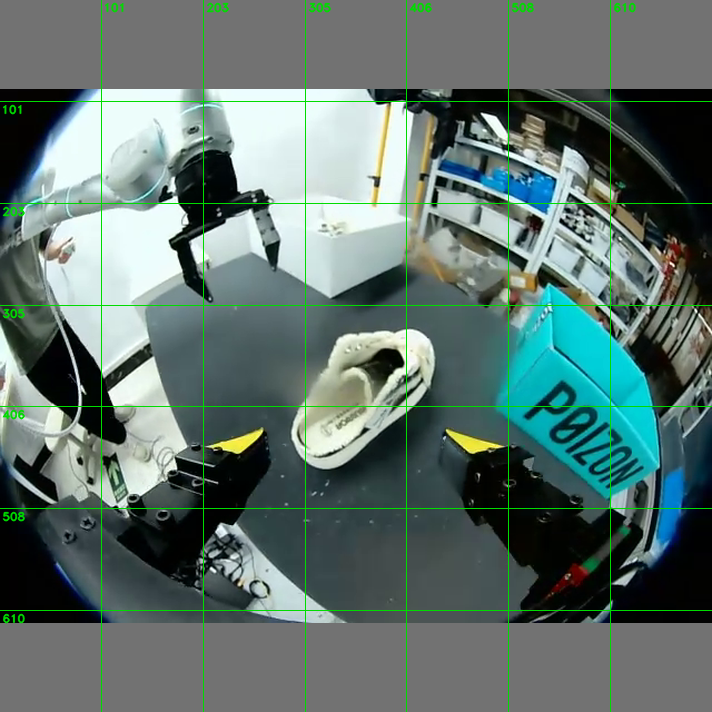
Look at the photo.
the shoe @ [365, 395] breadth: 11.5 cm
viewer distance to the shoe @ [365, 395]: 27.0 cm
